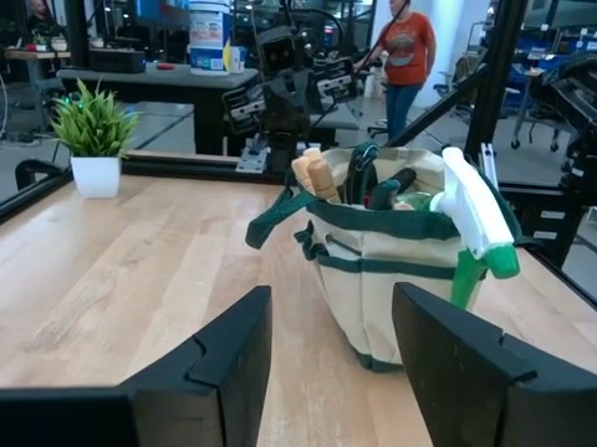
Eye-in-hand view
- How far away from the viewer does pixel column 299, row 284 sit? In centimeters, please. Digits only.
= 44.5
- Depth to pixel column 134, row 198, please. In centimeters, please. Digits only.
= 63.7
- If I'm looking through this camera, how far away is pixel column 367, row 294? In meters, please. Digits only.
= 0.289
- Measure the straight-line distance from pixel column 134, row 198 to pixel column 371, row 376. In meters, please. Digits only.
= 0.476
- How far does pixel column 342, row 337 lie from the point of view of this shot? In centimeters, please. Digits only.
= 37.1
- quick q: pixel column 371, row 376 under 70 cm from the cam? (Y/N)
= Y
